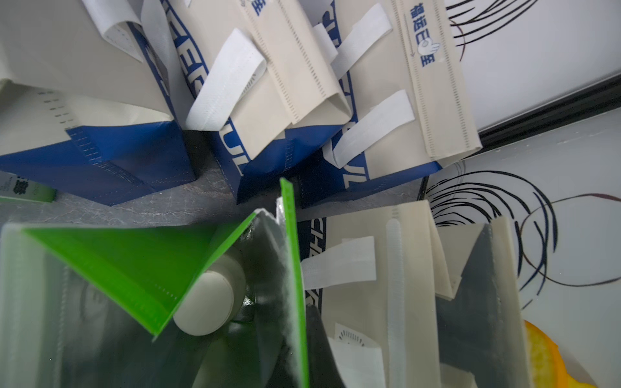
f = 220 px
tool tip to the cream flap strip at pixel (238, 68) ... 14.5 cm.
tool tip to the bag at pixel (410, 63) ... 20.5 cm.
